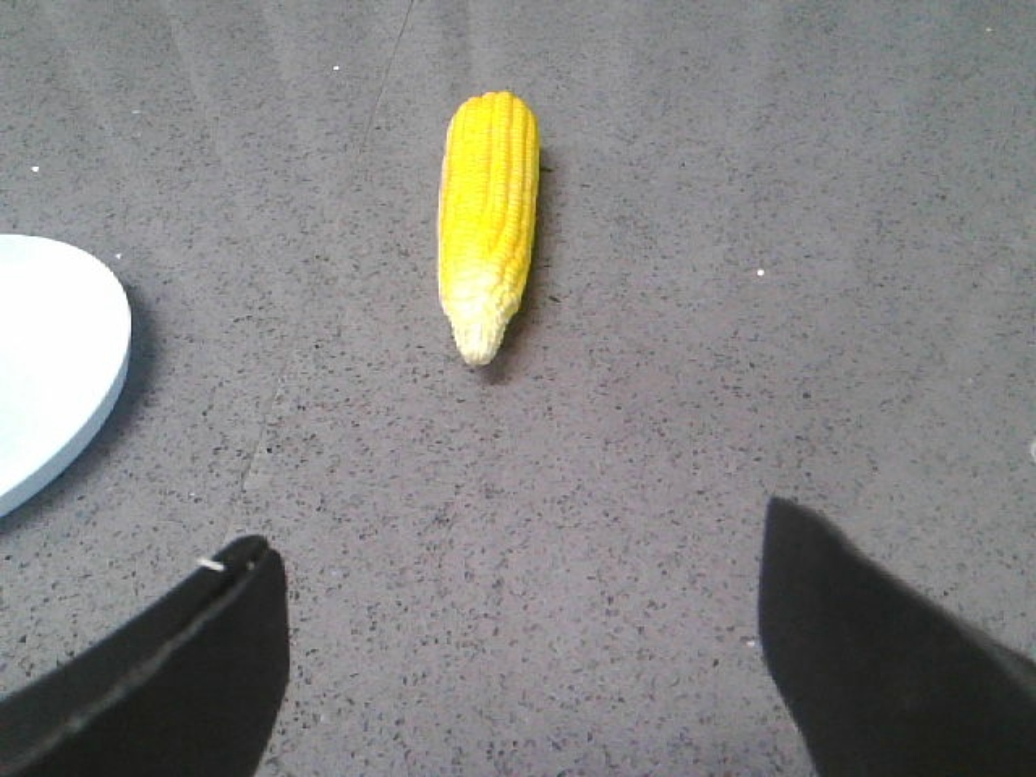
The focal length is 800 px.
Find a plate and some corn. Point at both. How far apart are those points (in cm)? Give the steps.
Plate: pixel (62, 300), depth ≈ 39.3 cm
Corn: pixel (491, 161), depth ≈ 39.8 cm
Difference across the image ≈ 22.1 cm
Depth difference = 39.8 − 39.3 = 0.5 cm
Distance = √(difference across the image² + depth difference²) = √(22.1² + 0.5²) = 22.1 cm
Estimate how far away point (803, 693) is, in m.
0.104
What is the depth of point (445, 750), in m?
0.260
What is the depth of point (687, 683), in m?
0.273
